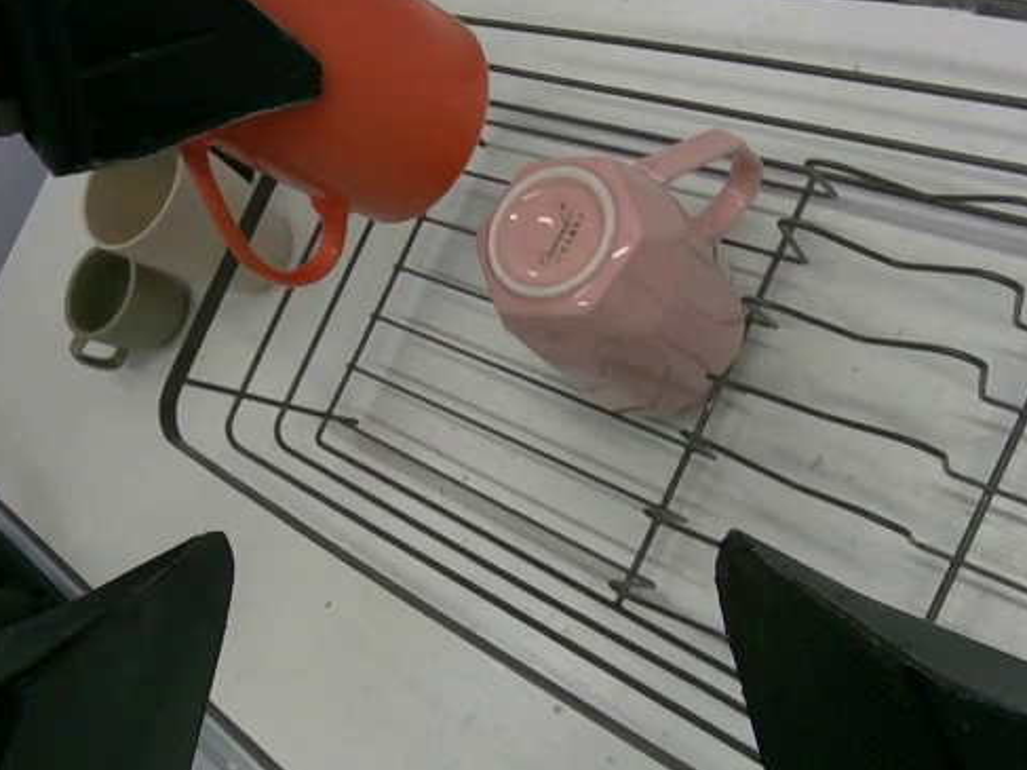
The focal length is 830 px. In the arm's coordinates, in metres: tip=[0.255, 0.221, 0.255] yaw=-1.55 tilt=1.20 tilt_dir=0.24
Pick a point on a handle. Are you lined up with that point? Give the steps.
Handle: pixel (330, 209)
Spot straight below the gripper: (743, 599)
Gap right in the picture ≈ -0.105 m
Gap up in the picture ≈ 0.134 m
Picture right, in the arm's axes = (cos(yaw), sin(yaw)) = (cos(-1.55), sin(-1.55)) = (0.021, -1.000)
Picture up, in the arm's axes = (-sin(yaw), cos(yaw)) = (1.000, 0.021)
Move = gap right × picture right + gap up × picture up = -0.105 × (0.021, -1.000) + 0.134 × (1.000, 0.021) = (0.132, 0.108) m
Goal = tip + move = (0.255, 0.221) + (0.132, 0.108) = (0.387, 0.329) m
Length of the move = √(0.132² + 0.108²) = 0.171 m
Lined up (within 0.02 m)? 0.171 ≥ 0.02, so no
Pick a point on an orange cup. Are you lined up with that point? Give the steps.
Orange cup: pixel (386, 136)
Spot straight below the gripper: (743, 599)
Gap right in the picture ≈ -0.071 m
Gap up in the picture ≈ 0.146 m
Picture right, in the arm's axes = (cos(yaw), sin(yaw)) = (cos(-1.55), sin(-1.55)) = (0.021, -1.000)
Picture up, in the arm's axes = (-sin(yaw), cos(yaw)) = (1.000, 0.021)
Move = gap right × picture right + gap up × picture up = -0.071 × (0.021, -1.000) + 0.146 × (1.000, 0.021) = (0.145, 0.074) m
Goal = tip + move = (0.255, 0.221) + (0.145, 0.074) = (0.400, 0.295) m
Length of the move = √(0.145² + 0.074²) = 0.163 m
Lined up (within 0.02 m)? 0.163 ≥ 0.02, so no
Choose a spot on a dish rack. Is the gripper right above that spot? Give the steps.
Dish rack: pixel (916, 427)
Spot straight below the gripper: (743, 599)
Gap right in the picture ≈ 0.073 m
Gap up in the picture ≈ 0.065 m
Picture right, in the arm's axes = (cos(yaw), sin(yaw)) = (cos(-1.55), sin(-1.55)) = (0.021, -1.000)
Picture up, in the arm's axes = (-sin(yaw), cos(yaw)) = (1.000, 0.021)
Move = gap right × picture right + gap up × picture up = 0.073 × (0.021, -1.000) + 0.065 × (1.000, 0.021) = (0.067, -0.072) m
Goal = tip + move = (0.255, 0.221) + (0.067, -0.072) = (0.322, 0.149) m
Length of the move = √(0.067² + (-0.072)²) = 0.098 m
Lined up (within 0.02 m)? 0.098 ≥ 0.02, so no
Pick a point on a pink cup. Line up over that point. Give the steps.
Pink cup: pixel (612, 279)
Spot straight below the gripper: (743, 599)
Gap right in the picture ≈ -0.007 m
Gap up in the picture ≈ 0.094 m
Picture right, in the arm's axes = (cos(yaw), sin(yaw)) = (cos(-1.55), sin(-1.55)) = (0.021, -1.000)
Picture up, in the arm's axes = (-sin(yaw), cos(yaw)) = (1.000, 0.021)
Move = gap right × picture right + gap up × picture up = -0.007 × (0.021, -1.000) + 0.094 × (1.000, 0.021) = (0.094, 0.009) m
Goal = tip + move = (0.255, 0.221) + (0.094, 0.009) = (0.349, 0.230) m
Length of the move = √(0.094² + 0.009²) = 0.094 m
Lined up before the move (within 0.02 m)? 0.094 ≥ 0.02, so no
